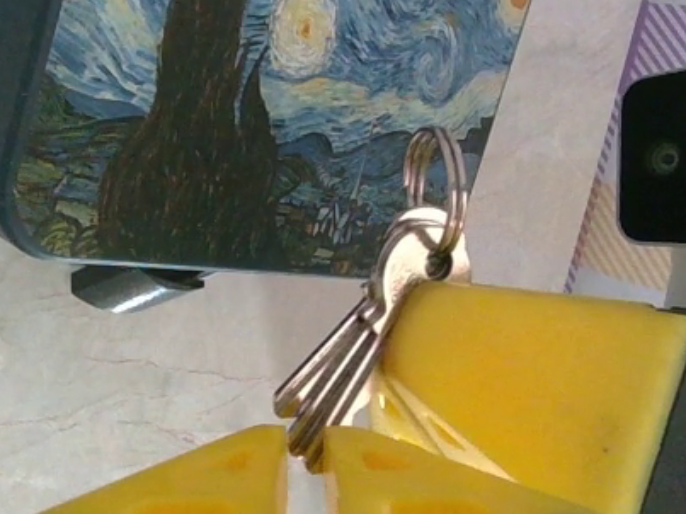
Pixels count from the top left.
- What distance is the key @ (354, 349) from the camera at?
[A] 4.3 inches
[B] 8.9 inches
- A
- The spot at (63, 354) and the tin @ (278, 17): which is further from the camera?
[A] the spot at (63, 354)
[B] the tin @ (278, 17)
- A
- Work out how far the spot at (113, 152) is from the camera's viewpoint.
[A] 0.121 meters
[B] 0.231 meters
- A
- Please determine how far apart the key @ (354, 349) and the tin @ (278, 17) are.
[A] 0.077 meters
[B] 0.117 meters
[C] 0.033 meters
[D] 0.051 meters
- A
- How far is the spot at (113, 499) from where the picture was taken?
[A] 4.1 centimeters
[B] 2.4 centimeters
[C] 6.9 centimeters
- C
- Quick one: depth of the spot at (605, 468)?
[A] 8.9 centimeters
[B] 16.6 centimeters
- A
